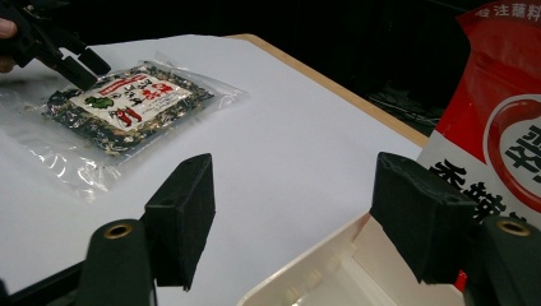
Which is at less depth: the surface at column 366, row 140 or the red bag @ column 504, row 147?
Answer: The red bag @ column 504, row 147
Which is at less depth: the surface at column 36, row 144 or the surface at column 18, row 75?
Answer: The surface at column 36, row 144
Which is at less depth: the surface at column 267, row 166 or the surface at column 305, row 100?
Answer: The surface at column 267, row 166
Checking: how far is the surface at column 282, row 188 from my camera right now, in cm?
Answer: 31 cm
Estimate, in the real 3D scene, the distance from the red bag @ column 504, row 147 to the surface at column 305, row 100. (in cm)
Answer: 32 cm
